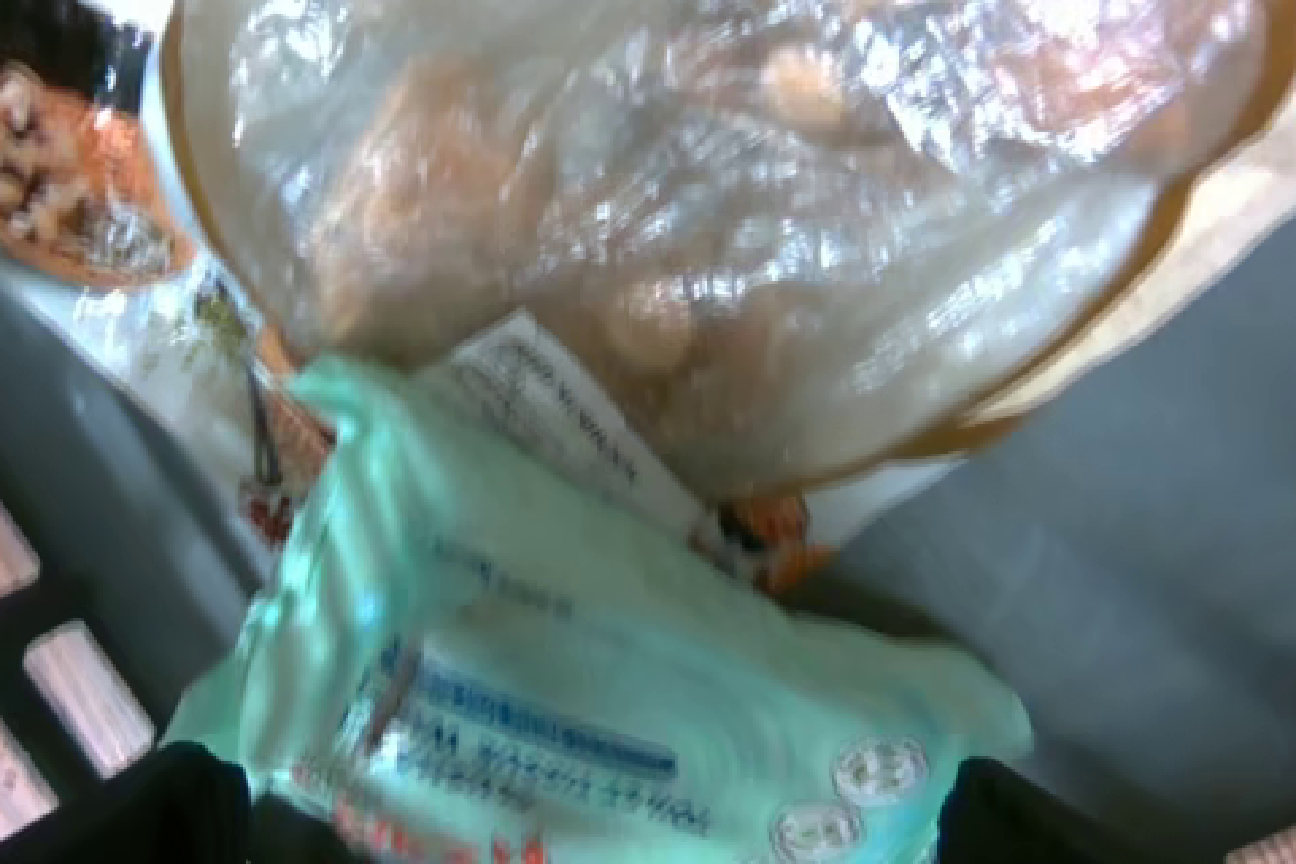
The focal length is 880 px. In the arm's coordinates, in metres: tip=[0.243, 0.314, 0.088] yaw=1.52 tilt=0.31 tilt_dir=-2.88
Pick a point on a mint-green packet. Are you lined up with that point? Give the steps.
Mint-green packet: at (581, 714)
Where the gripper would land: (587, 740)
Offset right in the image ≈ -0.001 m
Offset up in the image ≈ 0.003 m
Image right, in the arm's axes = (cos(yaw), sin(yaw)) = (cos(1.52), sin(1.52)) = (0.051, 0.999)
Image up, in the arm's axes = (-sin(yaw), cos(yaw)) = (-0.999, 0.051)
Move = offset right × image right + offset up × image up = -0.001 × (0.051, 0.999) + 0.003 × (-0.999, 0.051) = (-0.003, -0.001) m
Goal = tip + move = (0.243, 0.314) + (-0.003, -0.001) = (0.240, 0.313) m
Distance to move = √((-0.003)² + (-0.001)²) = 0.003 m
Lined up (within 0.02 m)? 0.003 < 0.02, so yes
